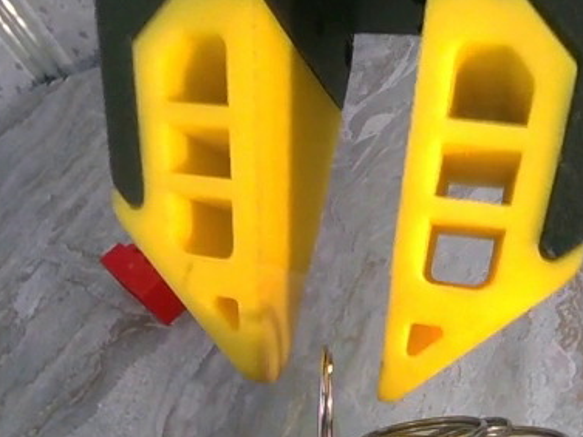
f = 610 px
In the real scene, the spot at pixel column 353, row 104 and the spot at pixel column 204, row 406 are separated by 261 millimeters, point to point.
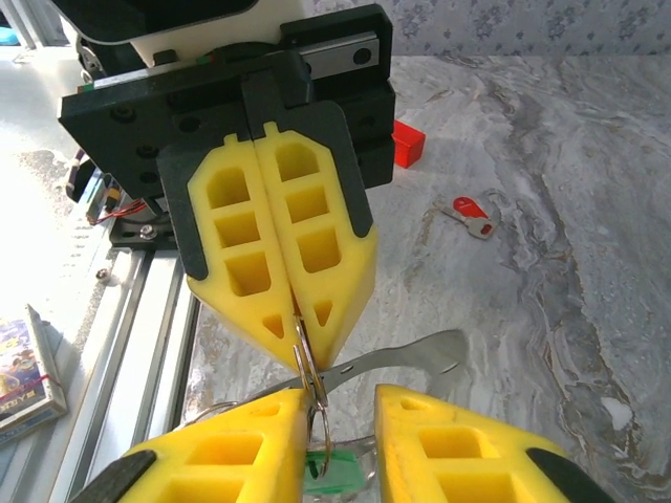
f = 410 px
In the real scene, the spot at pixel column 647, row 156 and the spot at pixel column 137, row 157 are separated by 535 millimeters, point to point.
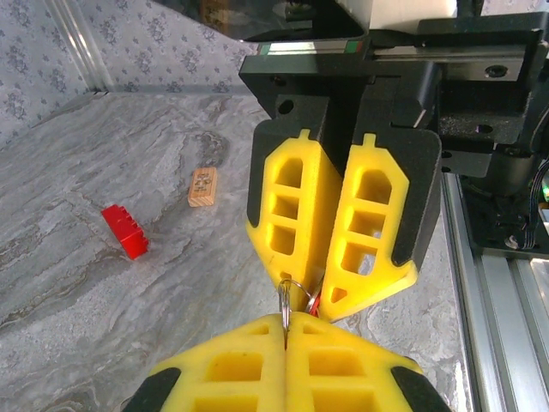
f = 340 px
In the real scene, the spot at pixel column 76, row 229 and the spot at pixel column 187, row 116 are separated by 278 millimeters, point to point.
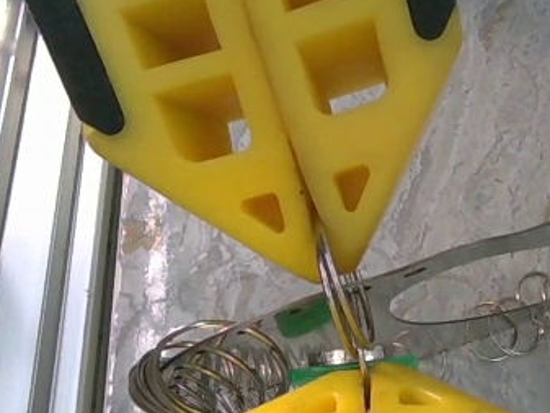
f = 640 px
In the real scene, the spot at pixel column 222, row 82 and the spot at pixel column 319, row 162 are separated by 16 millimeters, point to point.
